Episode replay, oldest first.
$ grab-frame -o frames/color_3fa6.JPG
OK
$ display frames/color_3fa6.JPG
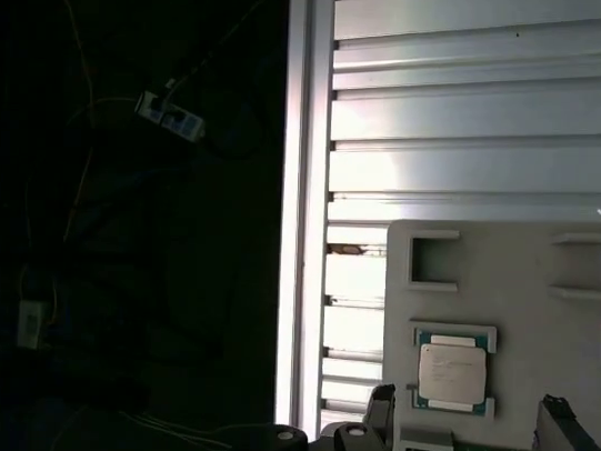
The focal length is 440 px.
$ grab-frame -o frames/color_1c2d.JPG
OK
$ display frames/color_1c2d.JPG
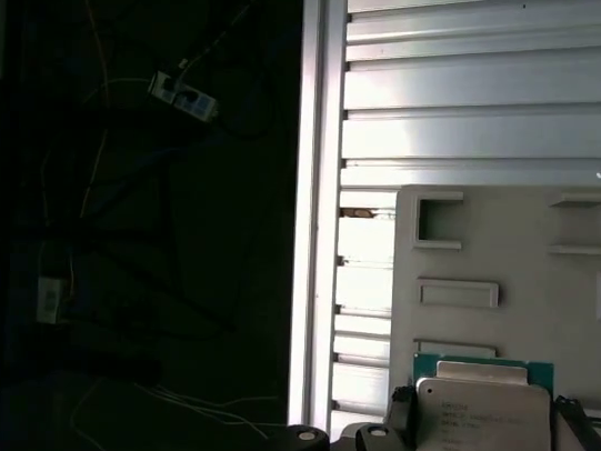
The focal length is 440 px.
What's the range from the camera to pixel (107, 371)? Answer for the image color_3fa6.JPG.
1.32 m
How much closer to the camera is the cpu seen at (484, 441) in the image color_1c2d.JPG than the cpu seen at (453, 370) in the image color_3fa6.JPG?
0.14 m
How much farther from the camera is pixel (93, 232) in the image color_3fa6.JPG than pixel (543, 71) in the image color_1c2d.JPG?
1.04 m
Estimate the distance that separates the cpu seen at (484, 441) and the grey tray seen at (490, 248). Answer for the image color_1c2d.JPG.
0.19 m
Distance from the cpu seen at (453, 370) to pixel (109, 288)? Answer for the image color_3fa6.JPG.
1.25 m
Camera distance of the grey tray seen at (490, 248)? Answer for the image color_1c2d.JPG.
0.32 m
